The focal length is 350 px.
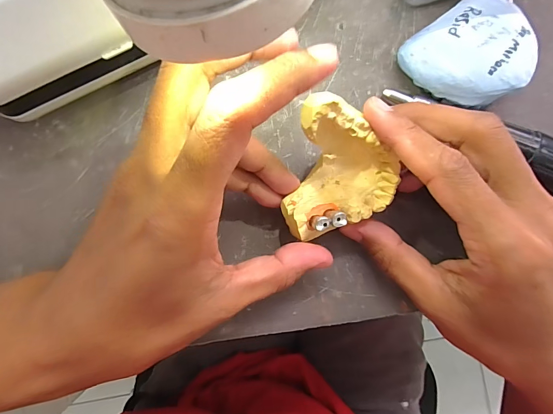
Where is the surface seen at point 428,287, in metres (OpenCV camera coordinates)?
(0.074, 0.039, 0.177)

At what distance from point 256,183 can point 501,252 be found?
110 mm

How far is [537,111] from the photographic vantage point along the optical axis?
8.83 inches

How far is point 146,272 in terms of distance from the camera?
0.122 meters

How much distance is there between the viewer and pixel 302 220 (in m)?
0.176

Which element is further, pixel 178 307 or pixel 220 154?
pixel 178 307

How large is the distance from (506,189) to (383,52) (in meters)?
0.110

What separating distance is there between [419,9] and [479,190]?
0.137 m

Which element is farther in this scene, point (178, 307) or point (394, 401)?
point (394, 401)

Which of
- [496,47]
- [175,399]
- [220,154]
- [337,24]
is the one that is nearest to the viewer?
[220,154]

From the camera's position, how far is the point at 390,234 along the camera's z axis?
184mm

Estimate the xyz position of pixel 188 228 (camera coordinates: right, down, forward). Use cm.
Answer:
(-2.9, 0.7, 11.7)

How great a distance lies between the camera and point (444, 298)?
173 millimetres

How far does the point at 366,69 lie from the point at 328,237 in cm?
10.3

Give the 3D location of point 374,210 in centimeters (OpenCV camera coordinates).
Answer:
(4.9, 0.2, 18.0)

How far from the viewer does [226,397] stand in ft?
1.295

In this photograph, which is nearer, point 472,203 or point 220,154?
point 220,154

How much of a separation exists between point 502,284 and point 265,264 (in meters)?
0.098

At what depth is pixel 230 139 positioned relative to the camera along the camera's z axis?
0.110 meters

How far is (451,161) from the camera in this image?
14.5 centimetres

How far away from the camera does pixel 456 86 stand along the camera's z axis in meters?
0.191

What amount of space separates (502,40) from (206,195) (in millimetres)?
180

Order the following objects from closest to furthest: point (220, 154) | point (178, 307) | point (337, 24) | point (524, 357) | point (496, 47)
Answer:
1. point (220, 154)
2. point (178, 307)
3. point (524, 357)
4. point (496, 47)
5. point (337, 24)
